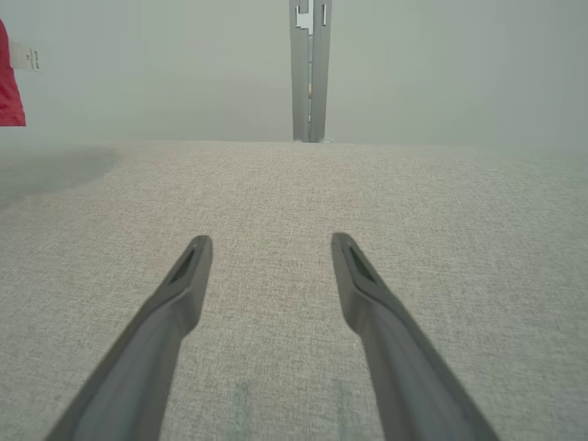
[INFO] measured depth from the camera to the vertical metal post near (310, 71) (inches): 24.9
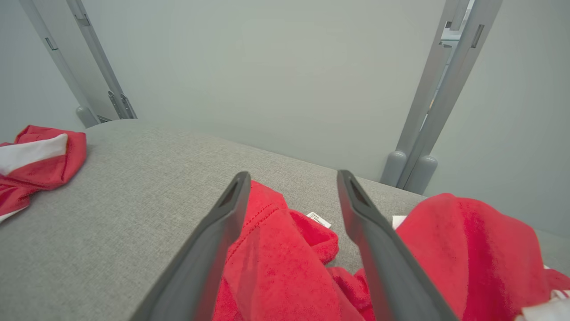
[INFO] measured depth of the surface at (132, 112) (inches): 34.2
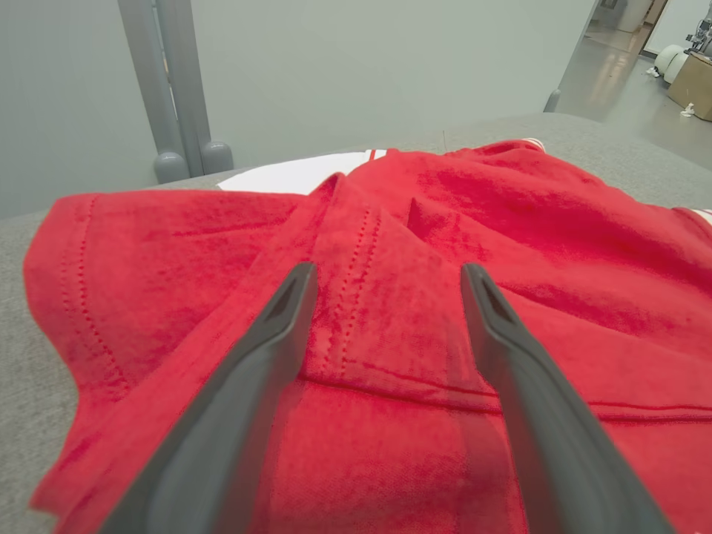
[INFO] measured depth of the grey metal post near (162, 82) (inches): 17.4
